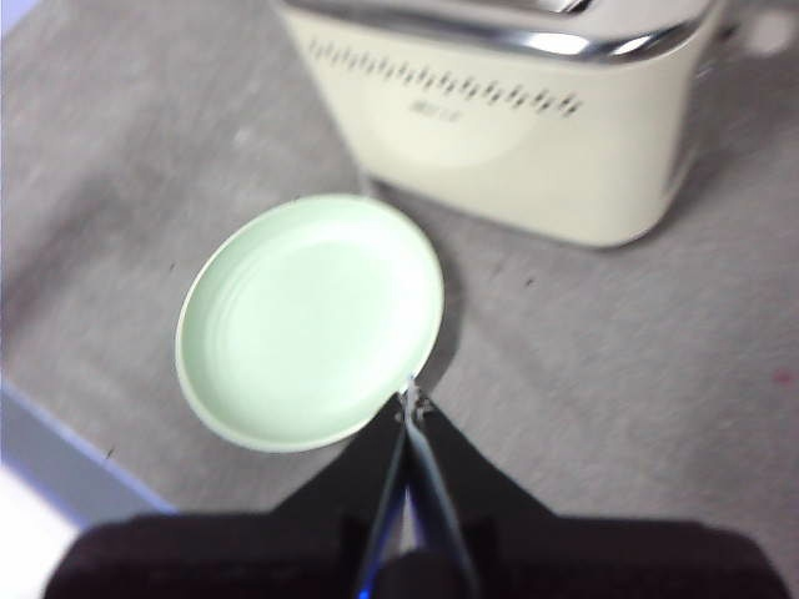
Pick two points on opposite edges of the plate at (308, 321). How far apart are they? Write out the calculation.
True span ≈ 19.9 cm
Edges: (205, 423), (409, 220)
Span in pixels = √((409 − 205)² + (423 − 220)²) = 288 px
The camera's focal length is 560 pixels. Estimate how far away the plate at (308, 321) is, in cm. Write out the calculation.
Depth = focal length × true span ÷ span in pixels = 560 × 19.9 ÷ 288 = 38.7 cm
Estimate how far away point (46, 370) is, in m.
0.463
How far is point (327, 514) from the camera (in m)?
0.079
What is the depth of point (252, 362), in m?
0.411
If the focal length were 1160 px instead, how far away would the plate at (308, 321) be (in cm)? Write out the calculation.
Depth = focal length × true span ÷ span in pixels = 1160 × 19.9 ÷ 288 = 80.2 cm
